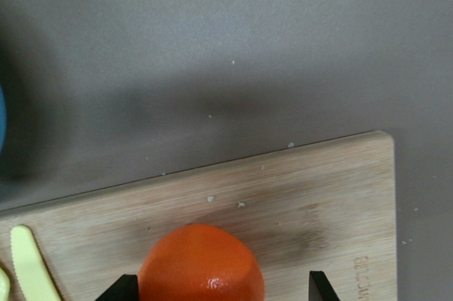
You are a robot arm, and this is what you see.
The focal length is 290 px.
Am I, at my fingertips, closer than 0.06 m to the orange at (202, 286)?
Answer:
Yes.
